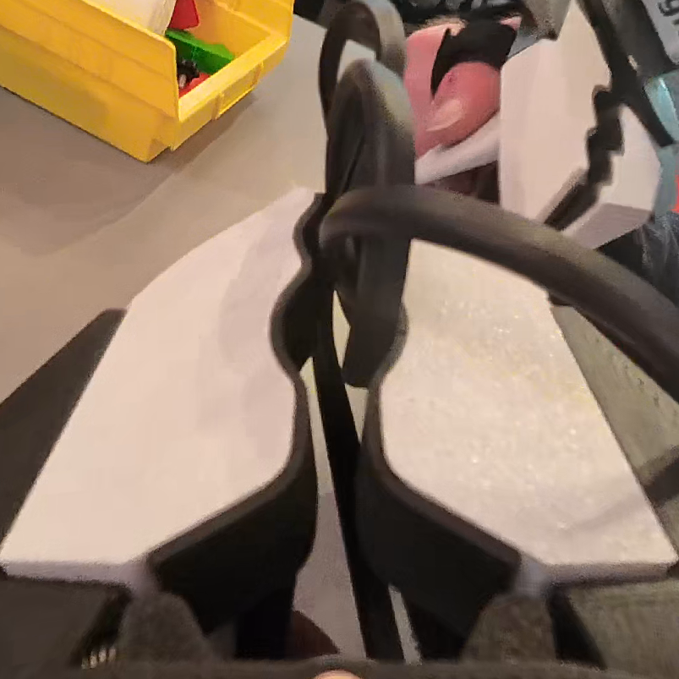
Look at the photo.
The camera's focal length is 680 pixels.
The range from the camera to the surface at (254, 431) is 0.078 m.
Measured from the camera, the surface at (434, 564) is 0.072 m away.
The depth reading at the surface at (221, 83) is 0.484 m.
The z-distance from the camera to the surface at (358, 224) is 0.084 m.
